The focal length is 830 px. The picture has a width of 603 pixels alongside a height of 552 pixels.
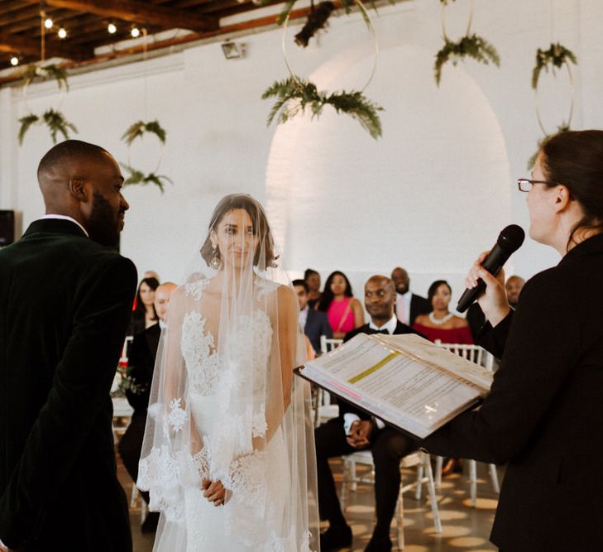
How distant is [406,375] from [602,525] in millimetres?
480

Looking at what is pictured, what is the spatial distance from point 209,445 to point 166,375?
13.7 inches

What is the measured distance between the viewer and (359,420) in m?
5.02

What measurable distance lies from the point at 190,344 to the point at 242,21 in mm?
7583

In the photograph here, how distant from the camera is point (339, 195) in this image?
10.3m

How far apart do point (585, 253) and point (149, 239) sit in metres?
10.2

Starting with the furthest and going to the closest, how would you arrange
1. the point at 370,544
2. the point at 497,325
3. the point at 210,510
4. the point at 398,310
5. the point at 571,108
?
the point at 398,310
the point at 571,108
the point at 370,544
the point at 210,510
the point at 497,325

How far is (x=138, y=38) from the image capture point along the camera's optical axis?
37.4 feet

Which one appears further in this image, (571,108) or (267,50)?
(267,50)

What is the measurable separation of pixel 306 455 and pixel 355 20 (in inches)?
258

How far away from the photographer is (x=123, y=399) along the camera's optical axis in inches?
234

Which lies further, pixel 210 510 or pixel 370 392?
pixel 210 510

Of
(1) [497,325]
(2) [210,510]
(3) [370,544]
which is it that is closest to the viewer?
(1) [497,325]

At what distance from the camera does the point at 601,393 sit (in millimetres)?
1622

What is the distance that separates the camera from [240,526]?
123 inches

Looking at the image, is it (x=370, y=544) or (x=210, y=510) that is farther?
(x=370, y=544)

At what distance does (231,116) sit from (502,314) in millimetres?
8350

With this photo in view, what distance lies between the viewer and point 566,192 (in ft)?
5.56

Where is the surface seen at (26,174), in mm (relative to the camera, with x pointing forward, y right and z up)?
(13352, -4432, 1637)

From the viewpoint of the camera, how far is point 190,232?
10.5 m

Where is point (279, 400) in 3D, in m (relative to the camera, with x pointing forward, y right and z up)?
(3.22, -0.09, -0.48)

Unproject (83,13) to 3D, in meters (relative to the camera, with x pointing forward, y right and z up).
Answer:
(10.66, -2.81, 3.37)

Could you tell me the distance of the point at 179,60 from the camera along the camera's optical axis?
10812mm
